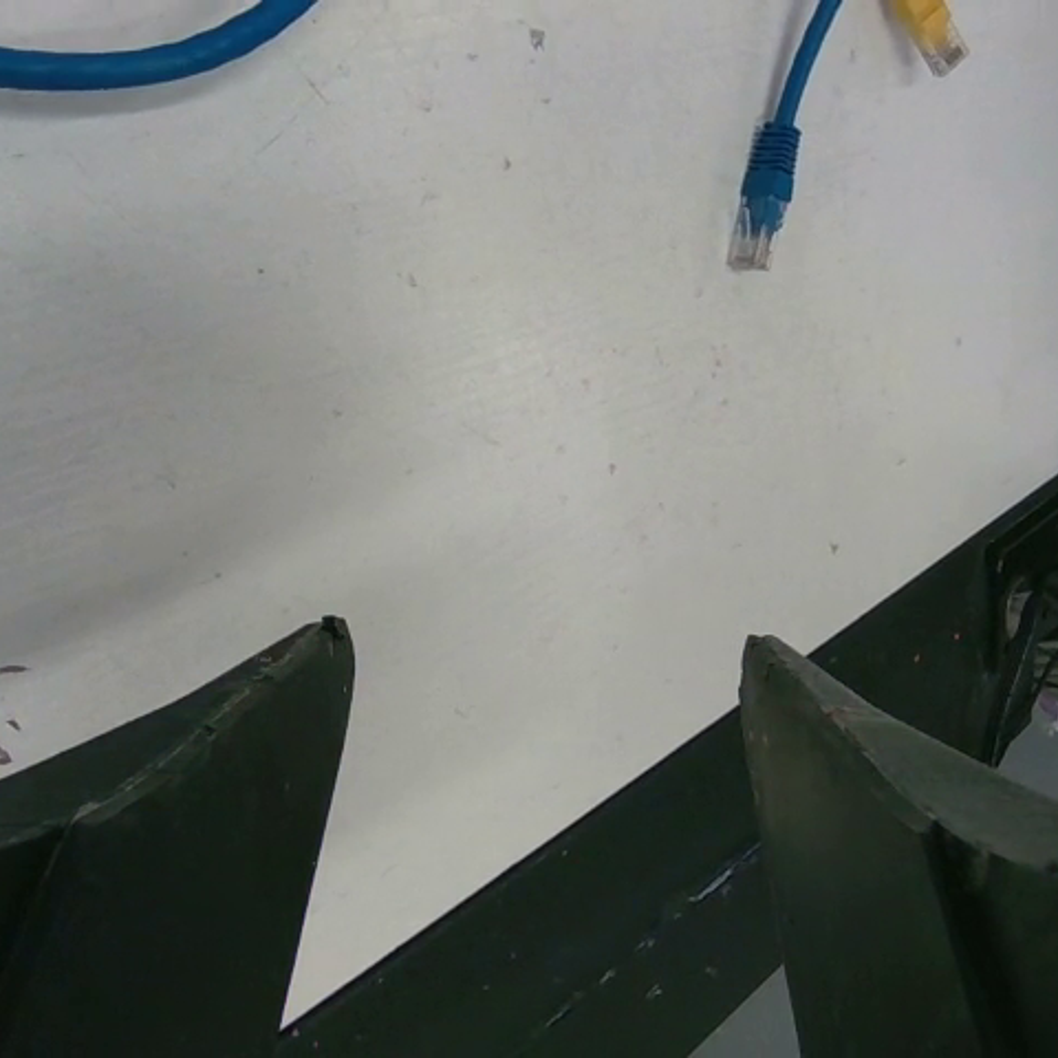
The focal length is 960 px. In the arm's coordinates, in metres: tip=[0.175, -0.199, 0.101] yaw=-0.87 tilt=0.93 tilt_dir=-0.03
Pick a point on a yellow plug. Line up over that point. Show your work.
Yellow plug: at (940, 60)
Spot straight below the gripper: (283, 537)
Gap right in the picture ≈ 0.245 m
Gap up in the picture ≈ 0.134 m
Picture right, in the arm's axes = (cos(yaw), sin(yaw)) = (cos(-0.87), sin(-0.87)) = (0.645, -0.764)
Picture up, in the arm's axes = (-sin(yaw), cos(yaw)) = (0.764, 0.645)
Move = gap right × picture right + gap up × picture up = 0.245 × (0.645, -0.764) + 0.134 × (0.764, 0.645) = (0.260, -0.101) m
New position = tip + move = (0.175, -0.199) + (0.260, -0.101) = (0.435, -0.300) m
Length of the move = √(0.260² + (-0.101)²) = 0.279 m
Already lined up (within 0.02 m)? 0.279 ≥ 0.02, so no
